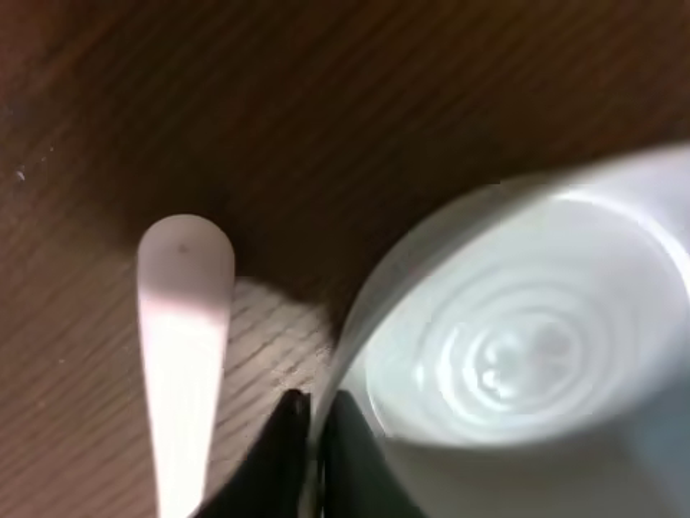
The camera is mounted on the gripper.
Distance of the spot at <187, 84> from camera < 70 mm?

nope

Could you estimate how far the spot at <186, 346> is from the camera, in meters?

The depth is 0.118 m.

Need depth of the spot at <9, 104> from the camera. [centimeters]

Close to 9.7 cm.

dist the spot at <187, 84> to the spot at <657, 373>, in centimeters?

Straight line: 13.2 cm.

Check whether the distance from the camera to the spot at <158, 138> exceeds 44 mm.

yep

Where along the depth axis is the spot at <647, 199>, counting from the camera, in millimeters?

Close to 110 mm.

